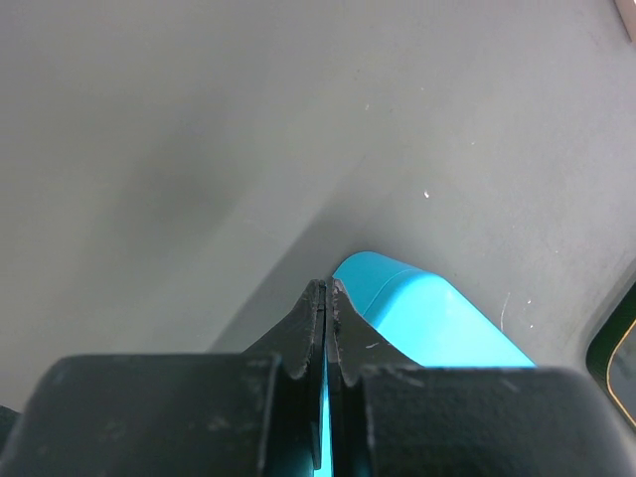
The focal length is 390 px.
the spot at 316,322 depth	9.9 centimeters.
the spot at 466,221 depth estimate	26.7 centimeters.
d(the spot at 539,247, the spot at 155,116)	27.7 centimeters.
